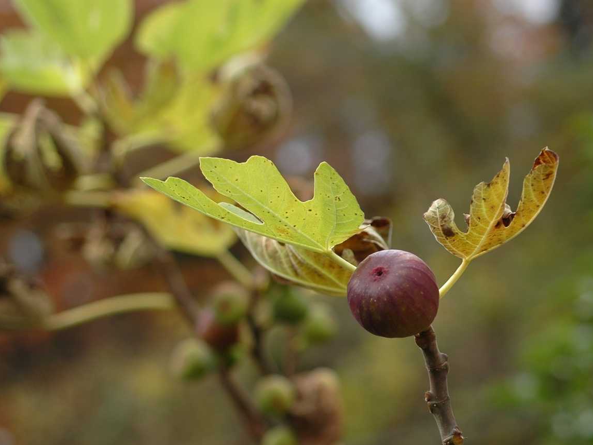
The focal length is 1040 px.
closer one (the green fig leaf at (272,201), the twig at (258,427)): The green fig leaf
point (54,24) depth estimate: 737 mm
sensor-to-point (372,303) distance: 425 mm
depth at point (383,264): 428 mm
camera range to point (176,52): 793 mm
